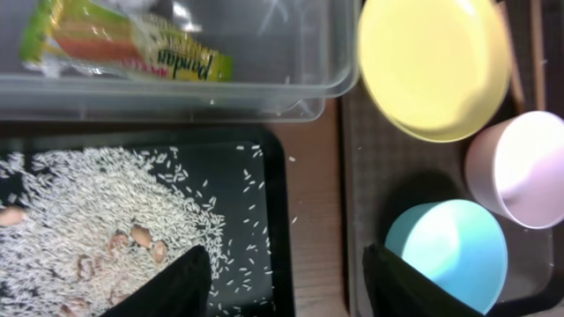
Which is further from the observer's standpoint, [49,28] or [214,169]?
[214,169]

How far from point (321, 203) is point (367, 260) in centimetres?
18.8

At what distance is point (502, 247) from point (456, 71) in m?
0.190

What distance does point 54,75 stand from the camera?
0.191 metres

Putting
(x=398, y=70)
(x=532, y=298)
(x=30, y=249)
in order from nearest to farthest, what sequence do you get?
(x=30, y=249)
(x=398, y=70)
(x=532, y=298)

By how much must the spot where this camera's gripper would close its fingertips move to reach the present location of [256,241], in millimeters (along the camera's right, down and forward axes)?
(-24, 42, 167)

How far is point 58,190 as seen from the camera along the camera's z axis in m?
0.222

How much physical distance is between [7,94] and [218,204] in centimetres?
16.7

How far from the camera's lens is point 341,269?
285mm

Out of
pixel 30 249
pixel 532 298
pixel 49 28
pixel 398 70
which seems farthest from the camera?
pixel 532 298

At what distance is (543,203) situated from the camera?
12.13 inches

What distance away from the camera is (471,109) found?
0.315 m

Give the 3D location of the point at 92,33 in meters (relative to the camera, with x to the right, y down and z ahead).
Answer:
(-0.133, -0.088, 0.197)

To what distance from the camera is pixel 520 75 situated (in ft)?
1.124

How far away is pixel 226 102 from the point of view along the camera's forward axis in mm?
237

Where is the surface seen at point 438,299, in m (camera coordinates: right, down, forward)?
(0.031, 0.029, 0.058)

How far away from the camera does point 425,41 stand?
0.309 meters

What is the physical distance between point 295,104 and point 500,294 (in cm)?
32.8

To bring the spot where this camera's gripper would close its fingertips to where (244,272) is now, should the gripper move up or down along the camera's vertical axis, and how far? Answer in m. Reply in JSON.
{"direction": "down", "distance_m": 0.069}

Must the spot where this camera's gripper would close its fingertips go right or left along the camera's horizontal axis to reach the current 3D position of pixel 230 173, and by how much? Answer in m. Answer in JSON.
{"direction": "left", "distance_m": 0.047}

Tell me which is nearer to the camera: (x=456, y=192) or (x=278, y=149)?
(x=278, y=149)

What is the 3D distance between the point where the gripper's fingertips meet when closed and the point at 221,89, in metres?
0.104

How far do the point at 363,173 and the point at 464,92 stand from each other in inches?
6.11

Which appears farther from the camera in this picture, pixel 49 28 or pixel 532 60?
pixel 532 60

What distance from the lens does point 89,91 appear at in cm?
14.4

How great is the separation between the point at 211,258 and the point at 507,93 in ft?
1.238

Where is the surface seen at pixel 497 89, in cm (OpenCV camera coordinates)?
(23.5, -7.7, 31.3)
